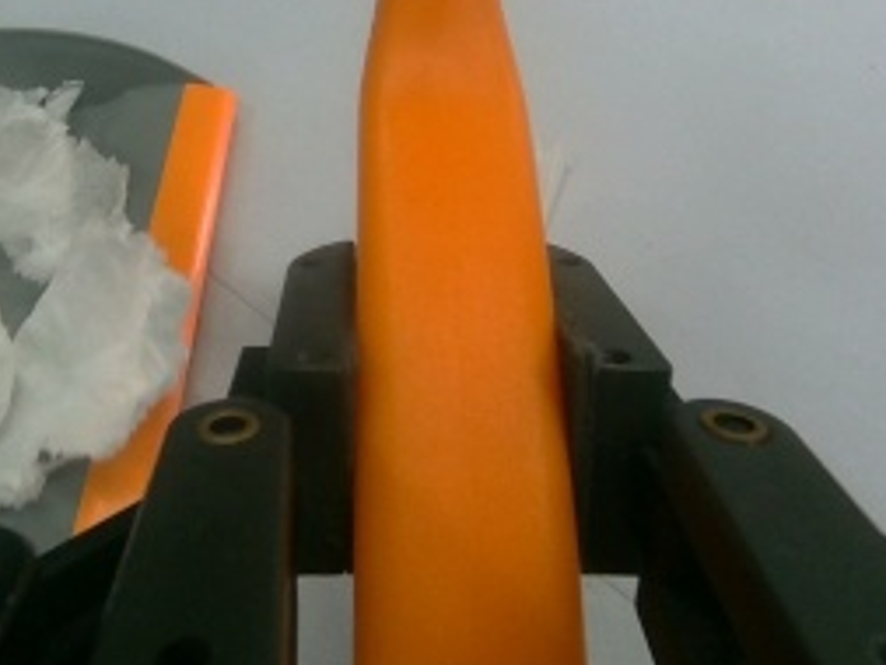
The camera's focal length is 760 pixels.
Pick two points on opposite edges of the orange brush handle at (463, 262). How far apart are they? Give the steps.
Actual size ~ 2.2 cm
Opposite edges: (362, 262), (544, 262)
Apparent size = 544 - 362 = 182 px
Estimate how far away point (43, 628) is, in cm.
6.1
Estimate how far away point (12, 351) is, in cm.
18.7
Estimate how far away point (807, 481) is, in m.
0.063
